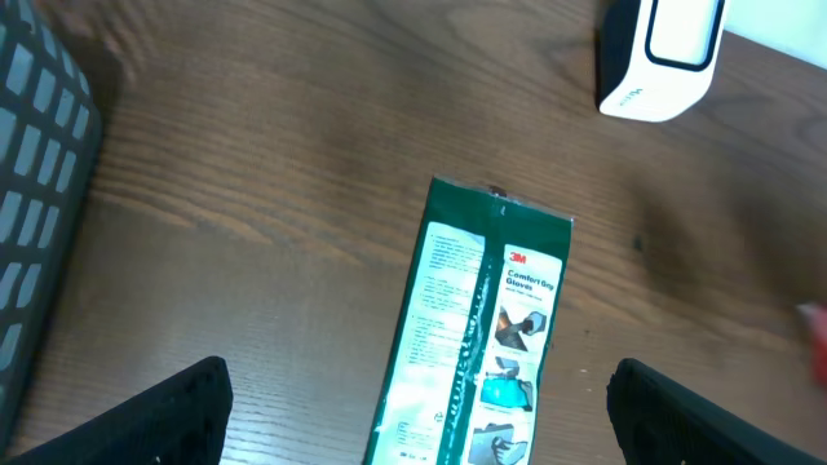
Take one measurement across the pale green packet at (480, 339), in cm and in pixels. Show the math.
Actual span ~ 13.0 cm
Endpoints: (400, 320), (544, 355)
Span in pixels = sqrt((544 - 400)**2 + (355 - 320)**2) = 148 px
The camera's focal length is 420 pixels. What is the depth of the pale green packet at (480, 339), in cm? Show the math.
Distance = focal length * actual span / span in pixels = 420 * 13.0 / 148 = 36.9 cm
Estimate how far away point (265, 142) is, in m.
0.35
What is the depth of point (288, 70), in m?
0.36
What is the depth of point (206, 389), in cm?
8.5
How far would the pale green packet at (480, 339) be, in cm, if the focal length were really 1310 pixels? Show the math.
Distance = focal length * actual span / span in pixels = 1310 * 13.0 / 148 = 115.1 cm
